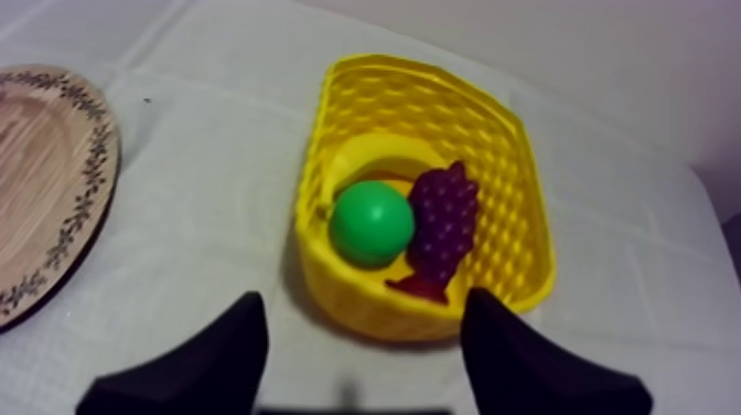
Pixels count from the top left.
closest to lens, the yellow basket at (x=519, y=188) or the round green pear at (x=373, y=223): the round green pear
